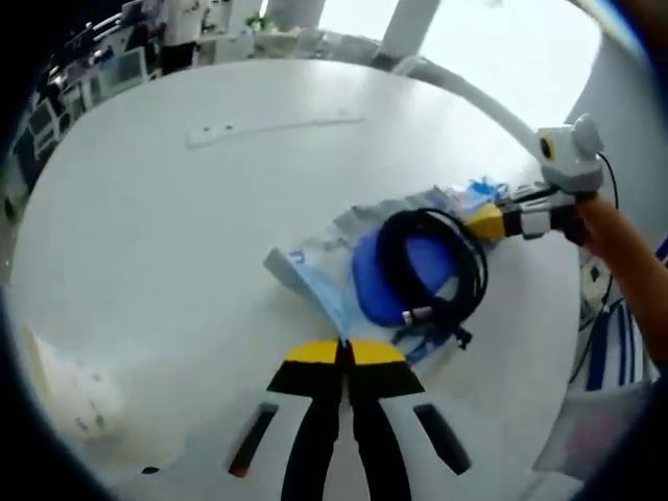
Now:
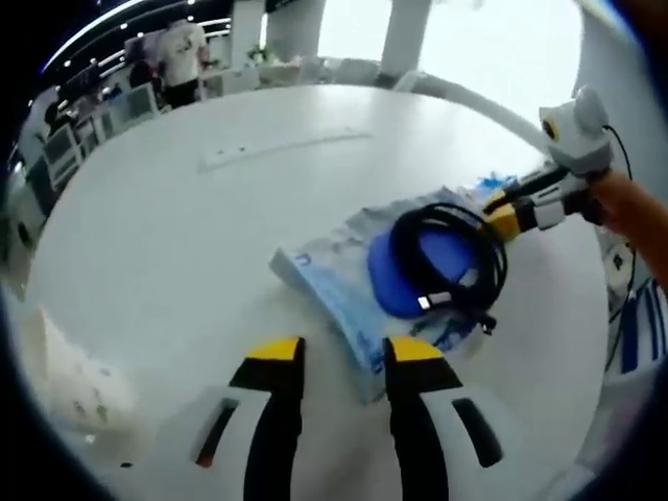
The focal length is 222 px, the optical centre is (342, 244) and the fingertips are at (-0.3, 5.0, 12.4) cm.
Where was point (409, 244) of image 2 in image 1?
[396, 251]
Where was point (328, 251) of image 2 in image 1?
[319, 250]
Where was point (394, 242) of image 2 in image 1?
[381, 247]
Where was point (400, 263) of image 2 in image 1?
[385, 270]
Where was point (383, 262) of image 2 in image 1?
[368, 266]
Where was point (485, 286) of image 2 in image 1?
[464, 299]
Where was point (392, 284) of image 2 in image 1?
[376, 290]
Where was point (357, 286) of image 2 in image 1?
[344, 290]
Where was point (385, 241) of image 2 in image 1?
[372, 244]
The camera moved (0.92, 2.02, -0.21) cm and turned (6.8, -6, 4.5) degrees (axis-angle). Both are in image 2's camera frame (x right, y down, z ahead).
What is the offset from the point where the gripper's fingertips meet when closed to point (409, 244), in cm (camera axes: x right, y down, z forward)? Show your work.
In image 1: (396, 251)
Lens distortion: small
With the camera's turn undone = (396, 251) rotated by (-6.8, 6, -4.5) degrees = (424, 273)
Parallax in y = 273 - 244 = 29 px
Pixels from centre = 273 - 244 = 29 px
Depth = (focal length * move down - pixels from centre * move ahead) / parallax = (222 * 2.02 - 29 * (-0.21)) / 29 = (448.44 - (-6.09)) / 29 = 454.53 / 29 = 15.7 cm
Right of the camera ≈ 4.9 cm
Down from the camera ≈ 0.0 cm
From the fingertips = (right, down, depth) - fingertips = (4.9, 0.0, 15.7) - (-0.3, 5.0, 12.4) = (5.2, -5.0, 3.3) cm
Is that point where the fingertips would close? no
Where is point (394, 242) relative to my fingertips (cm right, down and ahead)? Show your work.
In image 1: (381, 247)
Lens distortion: small
With the camera's turn undone = (381, 247) rotated by (-6.8, 6, -4.5) degrees = (407, 270)
Parallax in y = 270 - 242 = 28 px
Pixels from centre = 270 - 244 = 26 px
Depth = (focal length * move down - pixels from centre * move ahead) / parallax = (222 * 2.02 - 26 * (-0.21)) / 28 = (448.44 - (-5.46)) / 28 = 453.9 / 28 = 16.2 cm
Right of the camera = (x - centre x) * depth / focal length = (394 - 342) * 16.2 / 222 = 3.8 cm
Down from the camera = (y - centre y) * depth / focal length = (242 - 244) * 16.2 / 222 = -0.1 cm
From the fingertips = (right, down, depth) - fingertips = (3.8, -0.1, 16.2) - (-0.3, 5.0, 12.4) = (4.1, -5.1, 3.8) cm
Is that point where the fingertips would close? no
